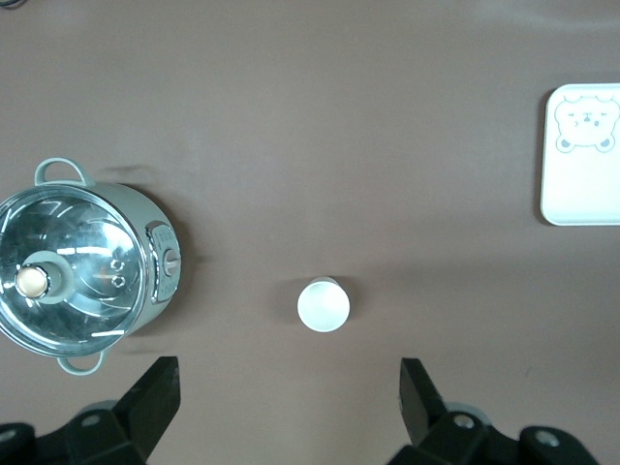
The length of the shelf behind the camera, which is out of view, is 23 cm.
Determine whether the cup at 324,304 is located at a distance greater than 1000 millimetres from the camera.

no

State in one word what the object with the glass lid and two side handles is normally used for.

Cooking

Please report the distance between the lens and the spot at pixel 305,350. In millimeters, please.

652

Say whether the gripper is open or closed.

The gripper is open.

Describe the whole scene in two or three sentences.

A plain greyish surface is seen from above, with a pale electric pot with a clear lid on the left and a small round white object near the middle. A white rectangular item with a cartoon bear outline is at the right edge. Two black gripper parts reach in from the bottom of the view.

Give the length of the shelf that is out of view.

It is 23 cm.

